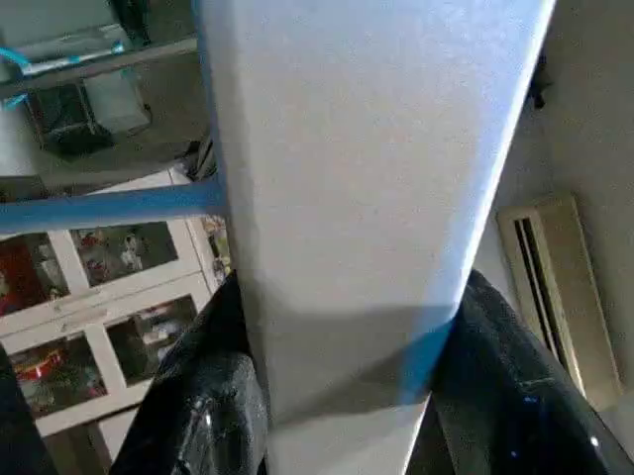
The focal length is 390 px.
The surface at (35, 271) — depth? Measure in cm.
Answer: 107.4cm
